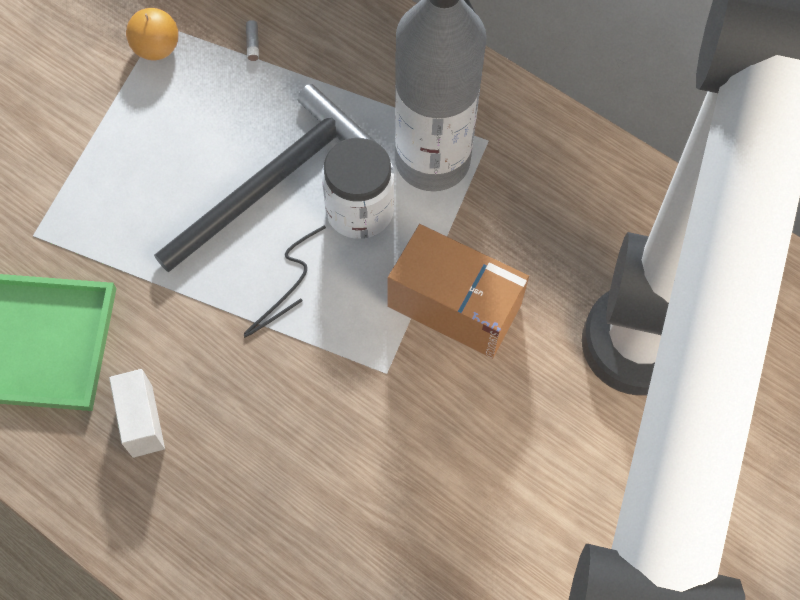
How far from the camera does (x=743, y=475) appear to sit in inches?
45.69

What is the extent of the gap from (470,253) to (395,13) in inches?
15.09

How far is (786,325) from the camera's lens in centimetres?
122.7

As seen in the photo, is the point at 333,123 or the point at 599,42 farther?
the point at 599,42

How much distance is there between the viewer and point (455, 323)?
117.3 centimetres

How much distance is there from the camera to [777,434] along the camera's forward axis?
1178mm

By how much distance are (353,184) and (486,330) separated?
0.206 m

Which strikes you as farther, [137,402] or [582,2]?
[582,2]

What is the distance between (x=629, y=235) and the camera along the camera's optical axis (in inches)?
41.80

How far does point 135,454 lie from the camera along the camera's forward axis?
1155 mm

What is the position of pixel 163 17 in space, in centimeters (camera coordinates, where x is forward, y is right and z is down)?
(131.6, -27.7, -33.1)

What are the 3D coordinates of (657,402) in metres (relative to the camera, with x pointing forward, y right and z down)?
(0.733, 0.168, 0.067)

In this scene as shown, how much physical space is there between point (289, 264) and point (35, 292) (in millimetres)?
279

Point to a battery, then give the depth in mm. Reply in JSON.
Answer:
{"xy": [252, 40], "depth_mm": 1349}

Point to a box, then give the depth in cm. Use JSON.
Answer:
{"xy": [136, 413], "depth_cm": 112.5}

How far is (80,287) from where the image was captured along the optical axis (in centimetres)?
122.6

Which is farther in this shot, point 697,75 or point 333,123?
point 333,123

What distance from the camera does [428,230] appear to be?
1177mm

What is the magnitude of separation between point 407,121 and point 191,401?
1.222 feet
